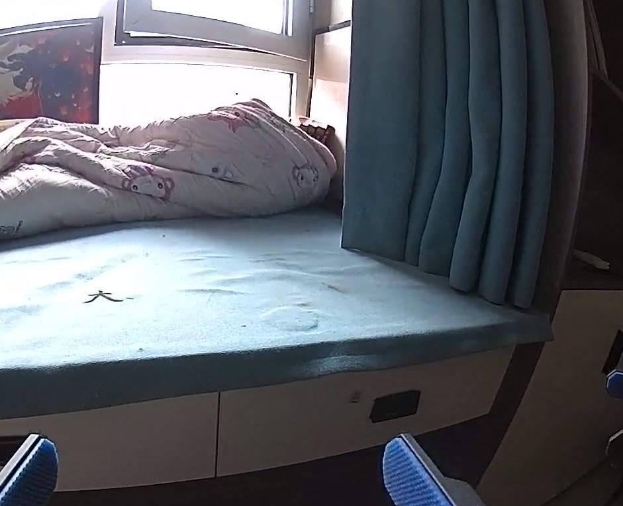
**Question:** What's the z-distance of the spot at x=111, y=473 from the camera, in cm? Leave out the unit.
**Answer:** 34.6

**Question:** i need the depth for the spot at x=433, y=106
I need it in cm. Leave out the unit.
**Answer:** 62.5

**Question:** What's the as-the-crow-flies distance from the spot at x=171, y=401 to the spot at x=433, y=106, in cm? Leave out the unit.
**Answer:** 58.0

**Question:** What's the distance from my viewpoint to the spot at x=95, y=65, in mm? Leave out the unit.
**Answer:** 910

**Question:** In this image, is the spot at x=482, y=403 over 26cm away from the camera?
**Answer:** Yes.

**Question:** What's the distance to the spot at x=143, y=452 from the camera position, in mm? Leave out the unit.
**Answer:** 356

